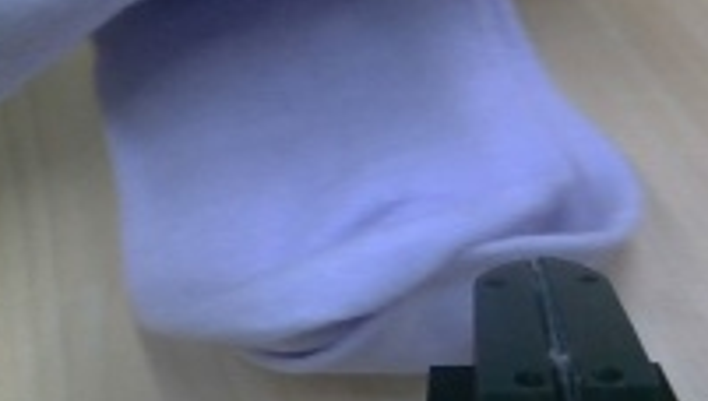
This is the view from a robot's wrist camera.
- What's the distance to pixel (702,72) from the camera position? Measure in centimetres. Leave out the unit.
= 15.7
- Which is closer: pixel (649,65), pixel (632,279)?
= pixel (632,279)
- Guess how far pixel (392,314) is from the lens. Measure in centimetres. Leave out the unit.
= 11.2
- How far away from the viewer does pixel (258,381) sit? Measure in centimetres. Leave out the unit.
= 13.6
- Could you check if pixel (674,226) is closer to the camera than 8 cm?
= no
